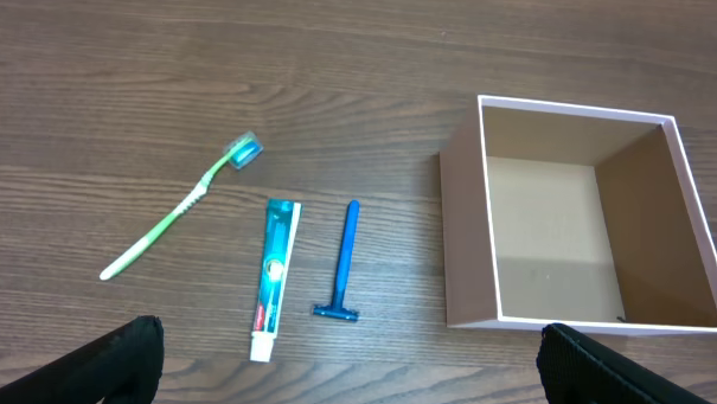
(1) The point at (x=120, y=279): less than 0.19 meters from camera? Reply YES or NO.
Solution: NO
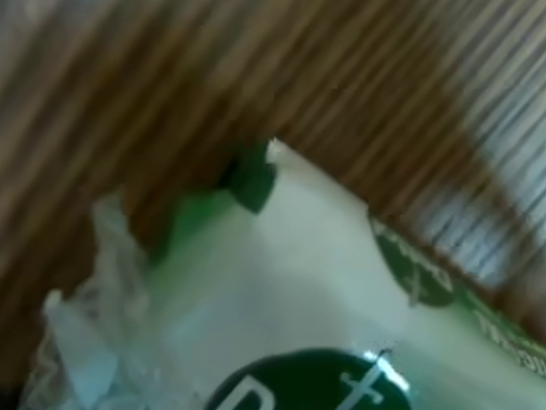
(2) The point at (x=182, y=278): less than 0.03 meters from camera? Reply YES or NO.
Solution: NO
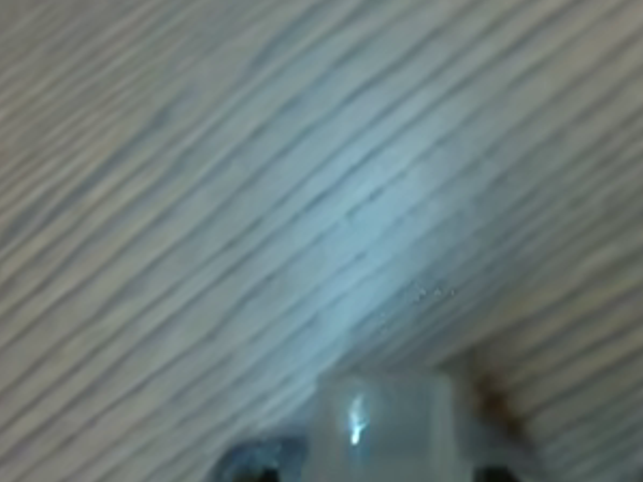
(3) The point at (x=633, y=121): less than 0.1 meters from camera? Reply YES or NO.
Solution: NO
